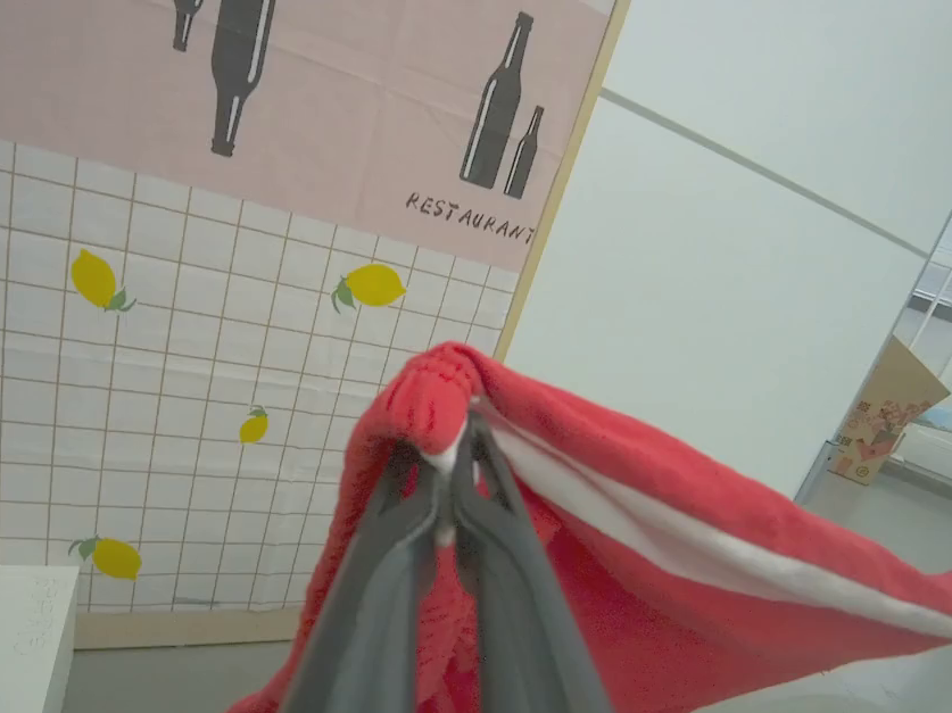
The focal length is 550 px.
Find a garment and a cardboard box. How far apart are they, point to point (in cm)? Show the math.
Garment: pixel (729, 595), depth ≈ 13.8 cm
Cardboard box: pixel (902, 390), depth ≈ 230.5 cm
Difference in the image plane ≈ 197.9 cm
Depth difference = 230.5 − 13.8 = 216.7 cm
Straight-line distance = √(difference in the image plane² + depth difference²) = √(197.9² + 216.7²) = 293.5 cm
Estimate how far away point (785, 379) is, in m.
1.200
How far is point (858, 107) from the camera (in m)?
1.000
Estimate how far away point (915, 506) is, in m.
2.367
